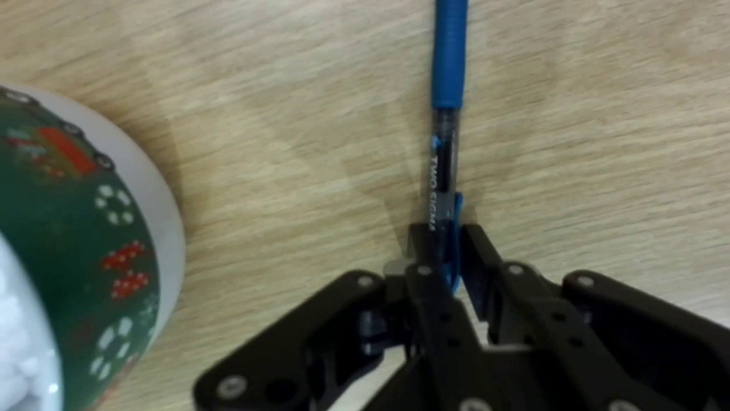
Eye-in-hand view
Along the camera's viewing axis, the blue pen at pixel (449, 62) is 0.15 meters out.
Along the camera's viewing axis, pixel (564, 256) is 0.17 meters out.
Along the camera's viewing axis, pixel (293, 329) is 0.10 meters out.
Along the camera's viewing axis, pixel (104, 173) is 0.13 meters out.
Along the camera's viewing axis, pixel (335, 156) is 0.17 meters out.
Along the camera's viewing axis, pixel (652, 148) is 0.16 meters out.
